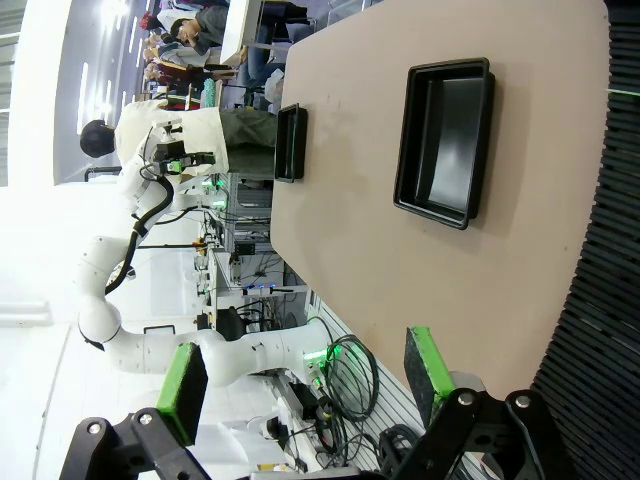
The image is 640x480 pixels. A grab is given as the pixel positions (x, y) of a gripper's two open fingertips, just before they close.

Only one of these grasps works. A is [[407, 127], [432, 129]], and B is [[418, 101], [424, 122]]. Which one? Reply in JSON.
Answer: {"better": "A", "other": "too_narrow"}

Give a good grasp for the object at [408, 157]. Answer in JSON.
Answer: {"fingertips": [[467, 174], [495, 220]]}

